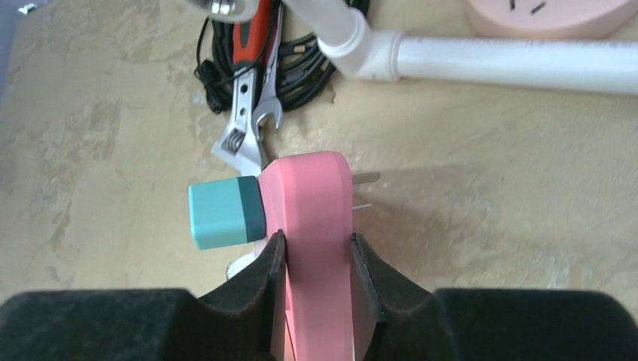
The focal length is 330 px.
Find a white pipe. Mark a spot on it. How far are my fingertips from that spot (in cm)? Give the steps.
Where the fingertips would meet: at (320, 242), depth ≈ 14.8 cm
White pipe: at (570, 65), depth ≈ 16.9 cm
Forward = object depth - fingertip depth = 16.9 - 14.8 = 2.1 cm
Right of the fingertips ≈ 13.1 cm
Down from the fingertips ≈ -8.9 cm
Distance = √(forward² + right² + down²) = √(2.1² + 13.1² + (-8.9)²) = 16.0 cm
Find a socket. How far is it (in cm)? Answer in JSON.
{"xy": [535, 19], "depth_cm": 17.6}
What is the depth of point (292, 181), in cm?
13.2
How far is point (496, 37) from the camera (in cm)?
19.3
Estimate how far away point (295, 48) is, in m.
0.273
